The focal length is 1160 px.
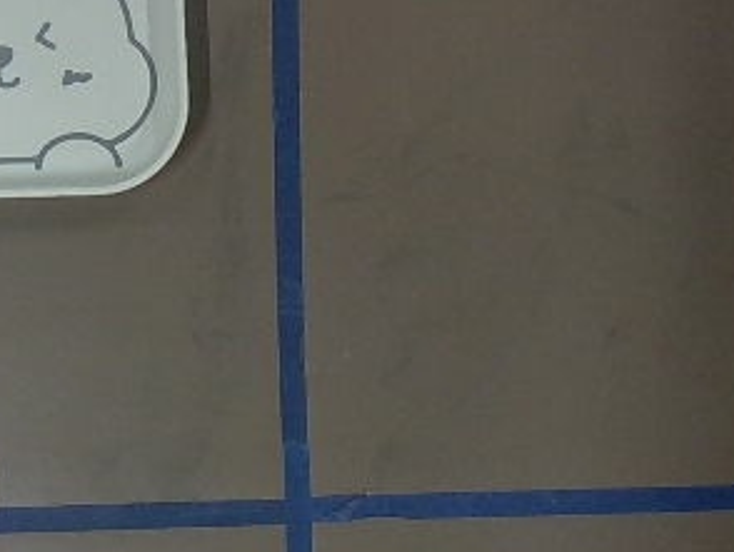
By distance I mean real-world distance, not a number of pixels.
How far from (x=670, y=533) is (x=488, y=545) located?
0.237 ft

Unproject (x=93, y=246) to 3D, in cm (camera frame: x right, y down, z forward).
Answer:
(-10.4, -1.1, 44.0)

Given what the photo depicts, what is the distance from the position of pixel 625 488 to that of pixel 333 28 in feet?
0.693

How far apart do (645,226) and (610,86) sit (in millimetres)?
56

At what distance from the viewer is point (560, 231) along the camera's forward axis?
452mm

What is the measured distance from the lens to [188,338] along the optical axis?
0.443m

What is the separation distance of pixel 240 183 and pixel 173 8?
70 millimetres

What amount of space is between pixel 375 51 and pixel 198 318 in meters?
0.122

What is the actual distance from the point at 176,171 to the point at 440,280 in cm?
11.0

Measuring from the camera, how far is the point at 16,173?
17.17 inches

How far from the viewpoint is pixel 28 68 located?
0.436 metres

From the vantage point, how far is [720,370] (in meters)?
0.458

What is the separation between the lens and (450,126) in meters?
0.449

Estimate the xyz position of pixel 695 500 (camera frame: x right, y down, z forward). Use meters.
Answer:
(0.129, 0.089, 0.458)

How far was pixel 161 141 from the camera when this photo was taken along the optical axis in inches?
17.29

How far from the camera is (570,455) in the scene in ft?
1.490

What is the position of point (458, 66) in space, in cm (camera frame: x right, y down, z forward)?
(3.5, -8.0, 44.9)

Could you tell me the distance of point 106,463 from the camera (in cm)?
44.2
